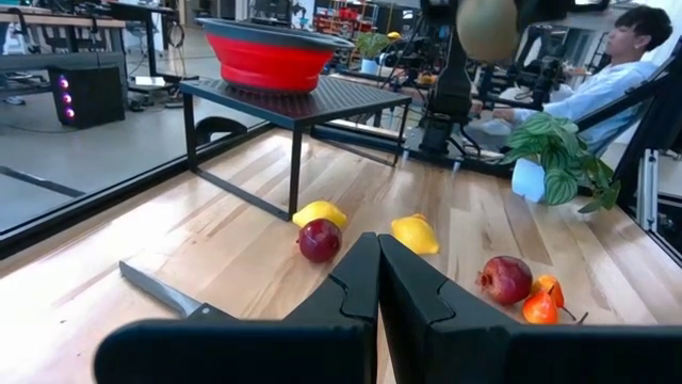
The off-center distance of the fruit near column 505, row 276 from the gripper centerline is 6.1 inches to the right.
The along-axis distance from the fingertips to the fruit near column 505, row 276 works out to 8.1 inches.
The camera sees the yellow lemon near column 321, row 209 at a depth of 16.7 inches.
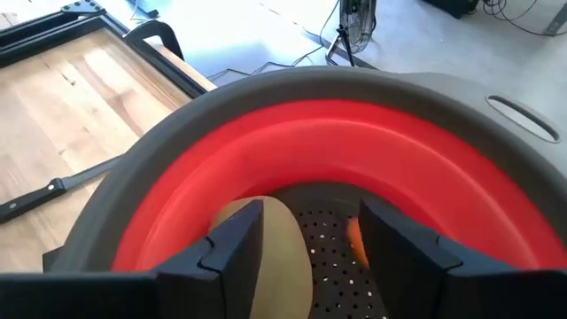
The off-center distance of the knife near column 30, row 200 from the gripper centerline is 12.3 inches to the left.
The along-axis distance from the fingertips to the knife near column 30, row 200 works out to 7.7 inches.
